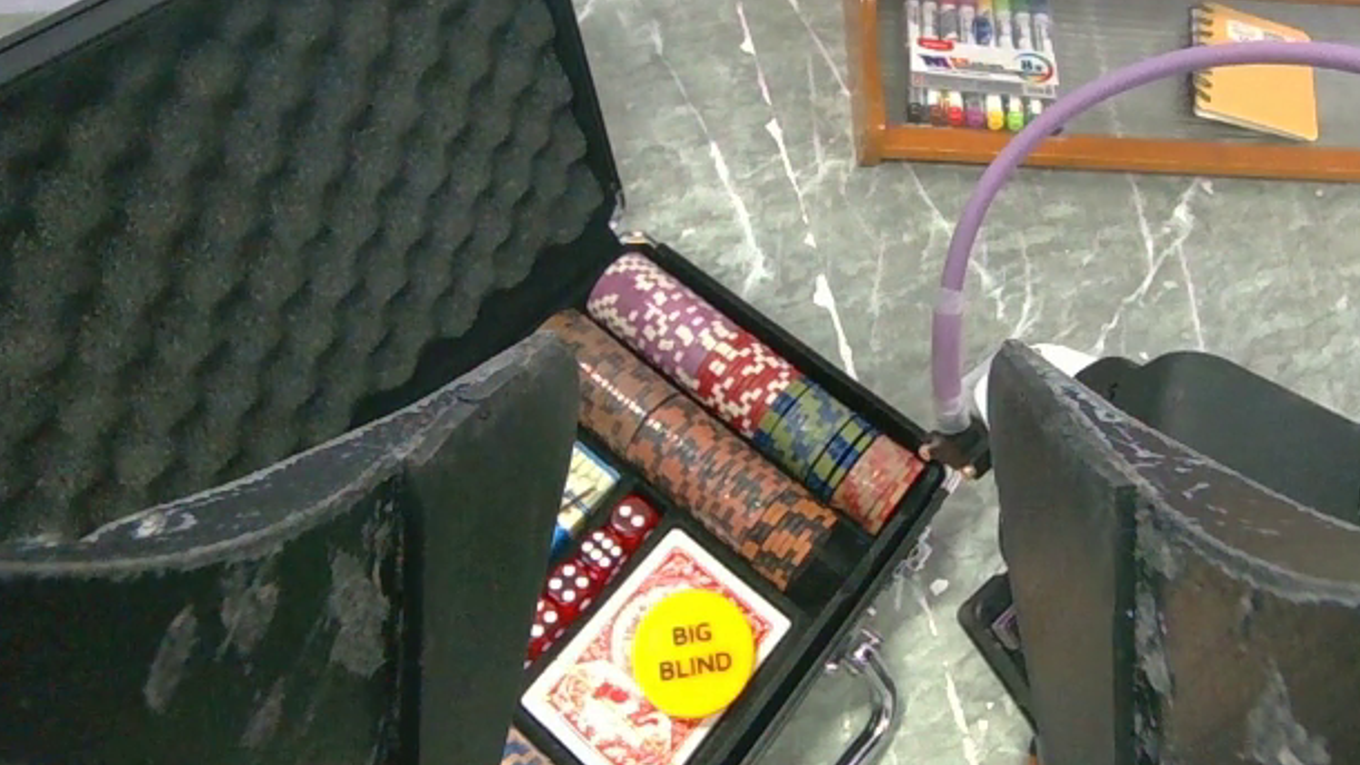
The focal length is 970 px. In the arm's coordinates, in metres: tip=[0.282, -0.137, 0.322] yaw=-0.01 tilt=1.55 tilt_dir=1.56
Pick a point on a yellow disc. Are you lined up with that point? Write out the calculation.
Yellow disc: at (694, 643)
Spot straight below the gripper: (706, 728)
Gap right in the image ≈ -0.007 m
Gap up in the image ≈ 0.030 m
Image right, in the arm's axes = (cos(yaw), sin(yaw)) = (cos(-0.01), sin(-0.01)) = (1.000, -0.010)
Image up, in the arm's axes = (-sin(yaw), cos(yaw)) = (0.010, 1.000)
Move = gap right · image right + gap up · image up = -0.007 · (1.000, -0.010) + 0.030 · (0.010, 1.000) = (-0.007, 0.030) m
Target = tip + move = (0.282, -0.137) + (-0.007, 0.030) = (0.275, -0.107) m
Length of the move = √((-0.007)² + 0.030²) = 0.031 m
Lined up (within 0.02 m)? 0.031 ≥ 0.02, so no
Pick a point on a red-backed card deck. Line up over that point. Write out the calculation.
Red-backed card deck: at (583, 699)
Spot straight below the gripper: (706, 728)
Gap right in the image ≈ -0.049 m
Gap up in the image ≈ 0.010 m
Image right, in the arm's axes = (cos(yaw), sin(yaw)) = (cos(-0.01), sin(-0.01)) = (1.000, -0.010)
Image up, in the arm's axes = (-sin(yaw), cos(yaw)) = (0.010, 1.000)
Move = gap right · image right + gap up · image up = -0.049 · (1.000, -0.010) + 0.010 · (0.010, 1.000) = (-0.049, 0.010) m
Target = tip + move = (0.282, -0.137) + (-0.049, 0.010) = (0.233, -0.127) m
Length of the move = √((-0.049)² + 0.010²) = 0.050 m
Already lined up (within 0.02 m)? 0.050 ≥ 0.02, so no
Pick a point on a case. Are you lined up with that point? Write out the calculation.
Case: at (248, 197)
Spot straight below the gripper: (706, 728)
Gap right in the image ≈ -0.175 m
Gap up in the image ≈ 0.136 m
Image right, in the arm's axes = (cos(yaw), sin(yaw)) = (cos(-0.01), sin(-0.01)) = (1.000, -0.010)
Image up, in the arm's axes = (-sin(yaw), cos(yaw)) = (0.010, 1.000)
Move = gap right · image right + gap up · image up = -0.175 · (1.000, -0.010) + 0.136 · (0.010, 1.000) = (-0.174, 0.138) m
Target = tip + move = (0.282, -0.137) + (-0.174, 0.138) = (0.108, 0.001) m
Length of the move = √((-0.174)² + 0.138²) = 0.222 m
Lined up (within 0.02 m)? 0.222 ≥ 0.02, so no
